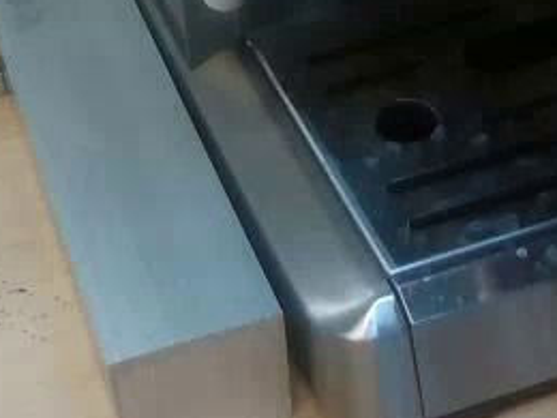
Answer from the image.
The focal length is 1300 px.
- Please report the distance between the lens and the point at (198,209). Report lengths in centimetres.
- 38.6 centimetres
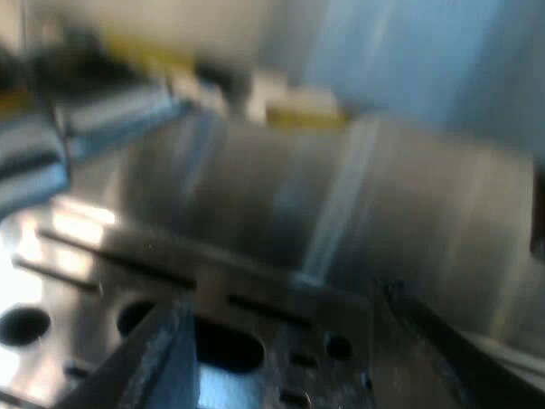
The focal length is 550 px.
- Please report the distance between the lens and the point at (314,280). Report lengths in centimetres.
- 22.7 centimetres
